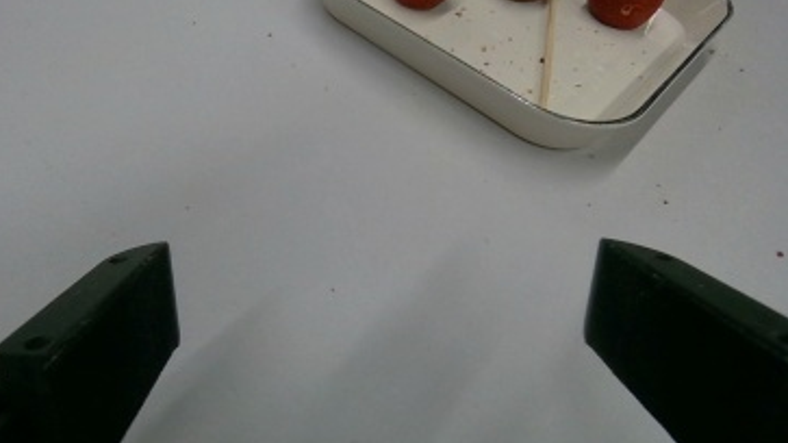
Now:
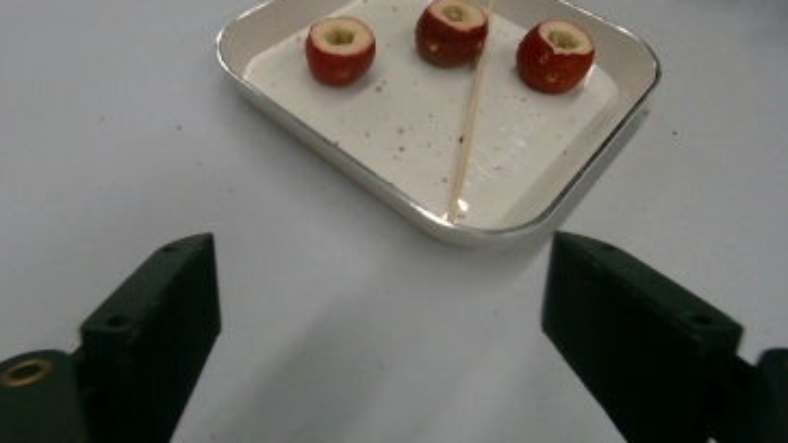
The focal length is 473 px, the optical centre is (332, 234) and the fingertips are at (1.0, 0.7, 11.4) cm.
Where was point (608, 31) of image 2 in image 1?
out of view
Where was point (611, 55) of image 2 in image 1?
out of view
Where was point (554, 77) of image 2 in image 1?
[628, 9]
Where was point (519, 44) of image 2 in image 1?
out of view
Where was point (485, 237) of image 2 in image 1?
[577, 125]
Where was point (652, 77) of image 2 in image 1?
[723, 11]
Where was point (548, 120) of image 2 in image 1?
[621, 50]
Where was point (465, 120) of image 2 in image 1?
[544, 44]
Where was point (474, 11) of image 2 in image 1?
out of view
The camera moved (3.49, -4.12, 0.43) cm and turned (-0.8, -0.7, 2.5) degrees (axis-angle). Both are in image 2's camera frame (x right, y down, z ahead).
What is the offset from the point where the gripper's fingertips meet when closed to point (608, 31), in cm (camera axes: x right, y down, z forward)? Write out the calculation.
Same point in image 1: out of view, so can't triangulate
Estimated depth ≈ 21.6 cm
Right of the camera ≈ 12.8 cm
Down from the camera ≈ -9.4 cm
Offset = (right, down, depth) − fingertips = (12.8, -9.4, 21.6) − (1.0, 0.7, 11.4) = (11.8, -10.1, 10.2) cm
Would the fingertips close on that exact spot? no
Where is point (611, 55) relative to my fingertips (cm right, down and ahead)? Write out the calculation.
Same point in image 1: out of view, so can't triangulate
Estimated depth ≈ 21.8 cm
Right of the camera ≈ 13.0 cm
Down from the camera ≈ -8.4 cm
Offset = (right, down, depth) − fingertips = (13.0, -8.4, 21.8) − (1.0, 0.7, 11.4) = (12.0, -9.1, 10.4) cm
Would the fingertips close on that exact spot? no
